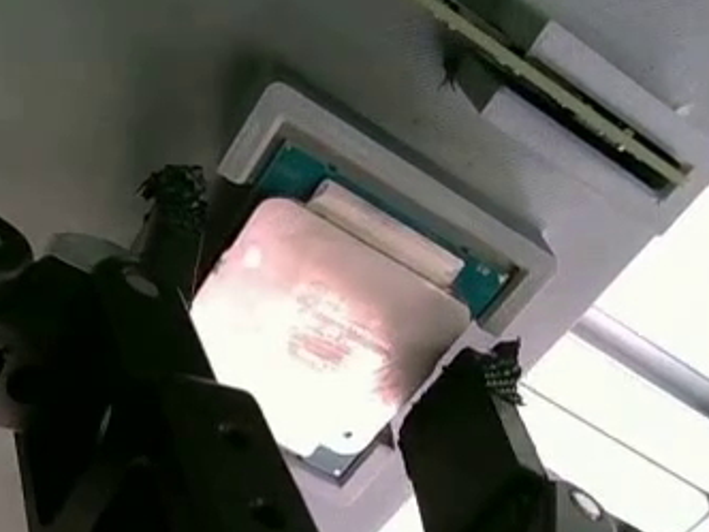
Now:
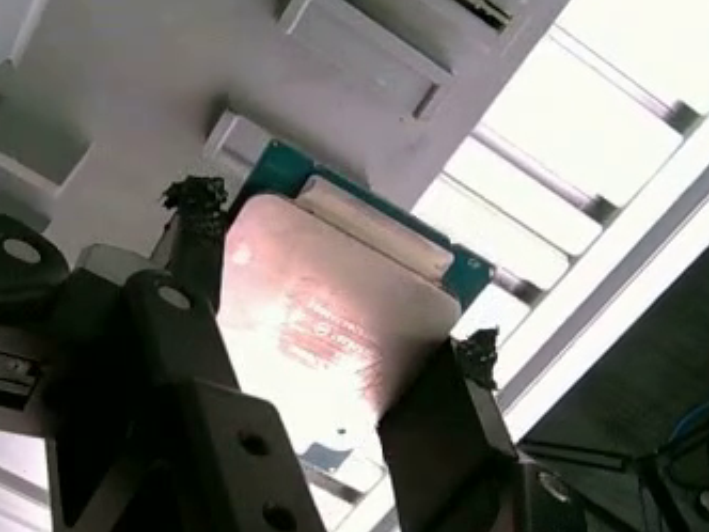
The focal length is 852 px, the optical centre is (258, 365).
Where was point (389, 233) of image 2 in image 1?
moved
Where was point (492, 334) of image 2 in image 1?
moved
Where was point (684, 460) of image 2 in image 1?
hidden
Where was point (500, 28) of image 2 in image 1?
[664, 188]
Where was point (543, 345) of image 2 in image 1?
out of view
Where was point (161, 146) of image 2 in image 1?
hidden
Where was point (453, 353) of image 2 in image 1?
moved
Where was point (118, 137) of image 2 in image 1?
out of view
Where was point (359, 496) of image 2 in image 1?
out of view
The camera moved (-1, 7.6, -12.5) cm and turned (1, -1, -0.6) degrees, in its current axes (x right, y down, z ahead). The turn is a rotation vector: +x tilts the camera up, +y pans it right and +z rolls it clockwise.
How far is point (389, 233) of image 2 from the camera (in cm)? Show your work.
In image 1: it moved, so can't triangulate
Depth by eye ≈ 13.8 cm
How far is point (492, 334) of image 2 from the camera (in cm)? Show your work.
In image 1: it moved, so can't triangulate
Depth by eye ≈ 15.3 cm
